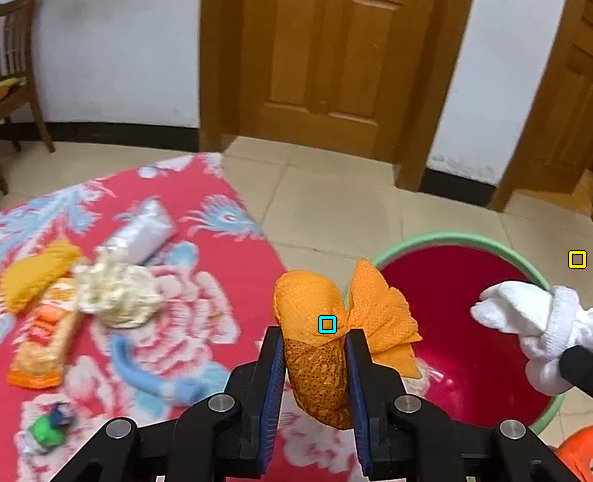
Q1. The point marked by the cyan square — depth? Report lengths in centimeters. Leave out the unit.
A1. 11

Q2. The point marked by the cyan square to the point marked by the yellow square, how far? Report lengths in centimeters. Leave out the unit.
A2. 171

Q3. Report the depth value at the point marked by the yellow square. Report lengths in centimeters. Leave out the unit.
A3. 121

